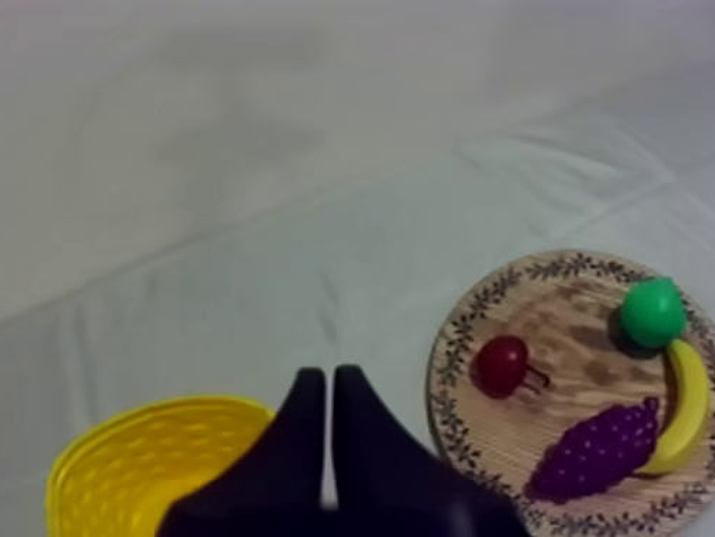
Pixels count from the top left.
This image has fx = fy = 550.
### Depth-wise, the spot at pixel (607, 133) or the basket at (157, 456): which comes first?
basket at (157, 456)

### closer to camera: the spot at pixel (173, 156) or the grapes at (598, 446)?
grapes at (598, 446)

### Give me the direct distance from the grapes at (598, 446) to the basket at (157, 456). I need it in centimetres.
37.1

